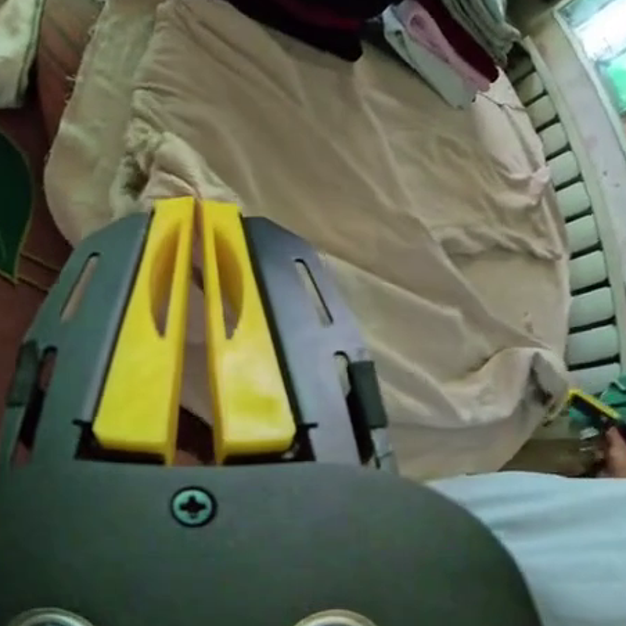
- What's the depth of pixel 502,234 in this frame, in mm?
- 724 millimetres
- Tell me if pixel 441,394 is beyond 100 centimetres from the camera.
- No
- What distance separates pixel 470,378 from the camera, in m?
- 0.590 metres
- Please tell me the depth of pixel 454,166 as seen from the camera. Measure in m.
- 0.678 metres
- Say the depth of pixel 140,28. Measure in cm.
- 33.4 centimetres
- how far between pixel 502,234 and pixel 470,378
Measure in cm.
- 30.1 centimetres
